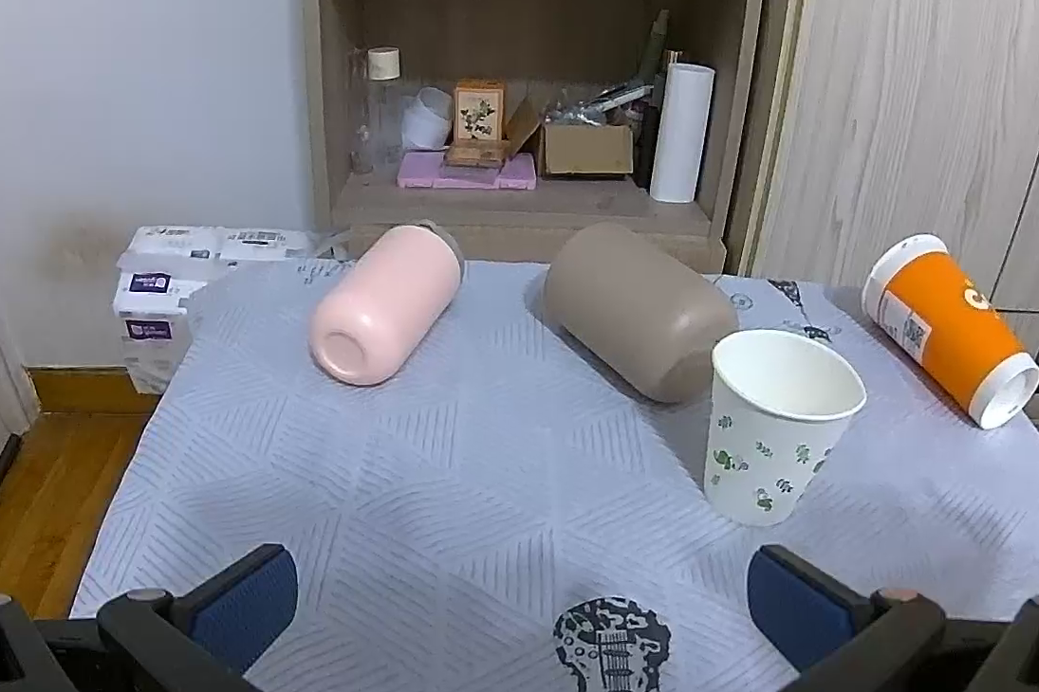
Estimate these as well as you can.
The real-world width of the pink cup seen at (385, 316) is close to 6.2 cm.
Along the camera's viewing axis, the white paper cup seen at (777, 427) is 29.4 cm out.
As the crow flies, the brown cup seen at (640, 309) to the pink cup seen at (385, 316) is 14.0 cm.
